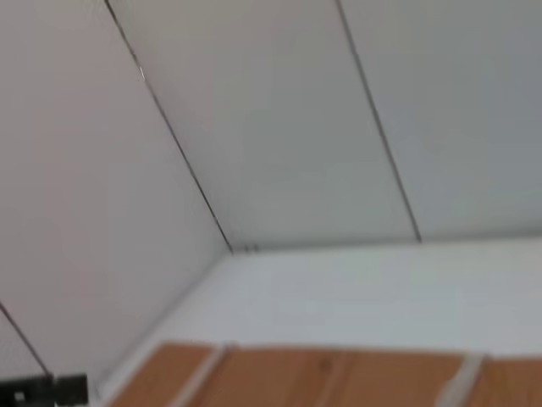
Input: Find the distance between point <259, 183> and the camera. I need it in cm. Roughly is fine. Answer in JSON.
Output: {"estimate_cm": 95}
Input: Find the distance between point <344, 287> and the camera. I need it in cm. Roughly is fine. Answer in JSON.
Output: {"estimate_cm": 78}
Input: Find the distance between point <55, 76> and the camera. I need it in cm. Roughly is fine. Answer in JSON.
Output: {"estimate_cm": 86}
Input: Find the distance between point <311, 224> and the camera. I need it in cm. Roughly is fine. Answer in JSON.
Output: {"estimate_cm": 93}
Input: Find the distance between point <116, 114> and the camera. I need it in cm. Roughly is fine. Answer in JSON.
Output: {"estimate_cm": 94}
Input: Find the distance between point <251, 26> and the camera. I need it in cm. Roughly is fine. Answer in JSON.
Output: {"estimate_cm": 76}
